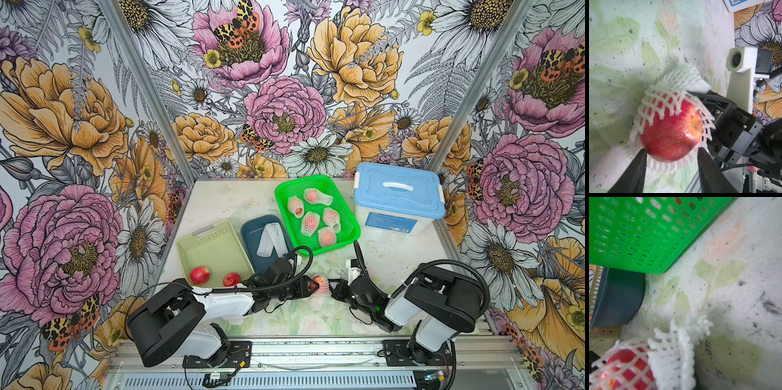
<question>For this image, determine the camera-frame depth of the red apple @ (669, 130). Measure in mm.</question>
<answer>In camera coordinates, the red apple @ (669, 130) has a depth of 92 mm.</answer>
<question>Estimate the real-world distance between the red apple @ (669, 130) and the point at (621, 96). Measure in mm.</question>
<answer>The distance of the red apple @ (669, 130) from the point at (621, 96) is about 57 mm.</answer>
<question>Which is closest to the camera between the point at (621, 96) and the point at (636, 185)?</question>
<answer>Comparing the point at (621, 96) and the point at (636, 185), the smaller distance from the camera belongs to the point at (636, 185).</answer>
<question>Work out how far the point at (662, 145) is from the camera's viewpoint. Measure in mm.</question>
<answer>The point at (662, 145) sits 89 mm from the camera.</answer>
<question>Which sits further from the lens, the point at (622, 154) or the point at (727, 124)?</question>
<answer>Out of the point at (727, 124) and the point at (622, 154), the one further from the camera is the point at (727, 124).</answer>
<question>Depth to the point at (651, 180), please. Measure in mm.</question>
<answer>The camera sees the point at (651, 180) at a depth of 135 mm.</answer>
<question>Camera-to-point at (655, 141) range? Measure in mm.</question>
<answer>The camera is separated from the point at (655, 141) by 89 mm.</answer>
